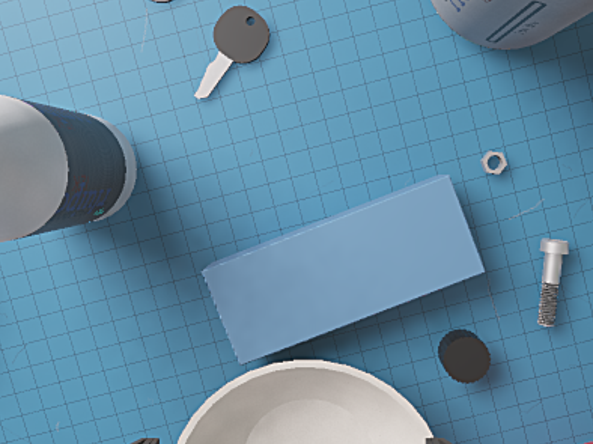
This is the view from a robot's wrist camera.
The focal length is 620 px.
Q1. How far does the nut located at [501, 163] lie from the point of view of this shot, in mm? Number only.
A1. 277

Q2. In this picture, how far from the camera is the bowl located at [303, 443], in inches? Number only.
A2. 11.5

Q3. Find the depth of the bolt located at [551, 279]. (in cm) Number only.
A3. 27.5

